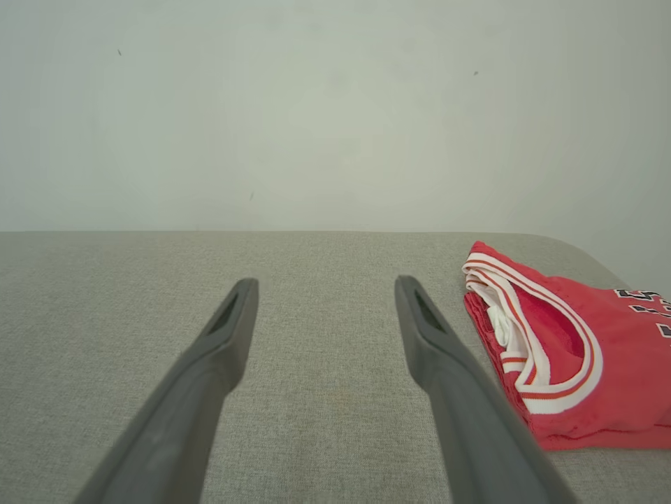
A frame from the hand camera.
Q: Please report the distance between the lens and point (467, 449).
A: 6.0 cm
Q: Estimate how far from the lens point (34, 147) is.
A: 62.6 cm
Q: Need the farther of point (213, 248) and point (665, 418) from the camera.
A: Point (213, 248)
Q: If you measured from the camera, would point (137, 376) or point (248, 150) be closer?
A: Point (137, 376)
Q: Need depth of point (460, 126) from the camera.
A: 57.8 cm
